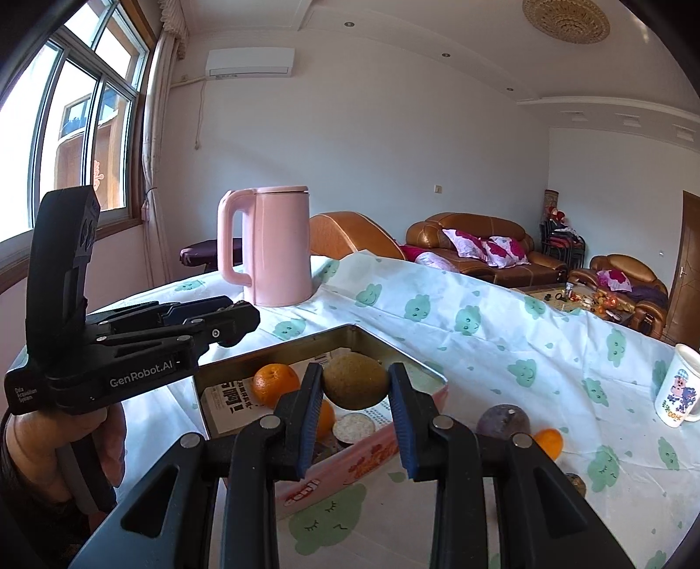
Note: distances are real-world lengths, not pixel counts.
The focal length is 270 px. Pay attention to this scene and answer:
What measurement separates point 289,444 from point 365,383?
1.81 inches

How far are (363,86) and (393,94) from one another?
1.142 feet

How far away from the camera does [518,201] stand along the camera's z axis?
3.250 metres

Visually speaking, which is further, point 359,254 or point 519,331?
point 359,254

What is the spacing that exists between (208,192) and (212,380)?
90.36 inches

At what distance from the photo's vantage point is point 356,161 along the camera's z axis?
236.3 centimetres

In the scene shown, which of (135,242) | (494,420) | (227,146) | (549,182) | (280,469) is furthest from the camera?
(549,182)

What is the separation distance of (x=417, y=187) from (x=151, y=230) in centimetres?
259.6

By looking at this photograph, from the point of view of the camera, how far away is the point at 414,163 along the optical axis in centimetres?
257.2

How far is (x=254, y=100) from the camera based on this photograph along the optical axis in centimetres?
179.1

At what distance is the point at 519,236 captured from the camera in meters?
3.032

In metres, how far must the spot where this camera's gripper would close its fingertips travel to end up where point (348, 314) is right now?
0.311

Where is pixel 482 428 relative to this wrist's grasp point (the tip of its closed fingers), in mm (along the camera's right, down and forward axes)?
(110, 72, 64)

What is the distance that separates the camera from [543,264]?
9.118ft

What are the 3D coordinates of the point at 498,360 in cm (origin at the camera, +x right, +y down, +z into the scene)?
(20.4, 8.3, 33.4)

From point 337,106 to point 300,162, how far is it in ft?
2.275

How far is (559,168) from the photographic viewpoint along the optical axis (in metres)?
3.119

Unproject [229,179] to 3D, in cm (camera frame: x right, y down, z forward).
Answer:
(-108.9, -106.6, 199.5)

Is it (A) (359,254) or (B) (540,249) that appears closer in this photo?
(A) (359,254)

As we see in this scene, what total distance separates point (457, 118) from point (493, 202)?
122.1cm

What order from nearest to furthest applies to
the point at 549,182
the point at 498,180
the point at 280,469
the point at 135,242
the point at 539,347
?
the point at 280,469, the point at 539,347, the point at 135,242, the point at 498,180, the point at 549,182

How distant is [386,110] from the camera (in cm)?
225.1

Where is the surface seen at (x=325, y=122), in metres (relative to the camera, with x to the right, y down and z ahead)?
(-0.262, -1.681, 2.115)

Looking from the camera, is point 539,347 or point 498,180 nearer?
point 539,347

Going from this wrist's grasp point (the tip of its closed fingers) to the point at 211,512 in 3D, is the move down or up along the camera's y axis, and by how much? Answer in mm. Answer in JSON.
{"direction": "down", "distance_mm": 21}

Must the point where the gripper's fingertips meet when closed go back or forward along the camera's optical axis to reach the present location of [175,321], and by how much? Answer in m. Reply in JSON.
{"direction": "forward", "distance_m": 0.035}

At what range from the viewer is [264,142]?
1989 millimetres
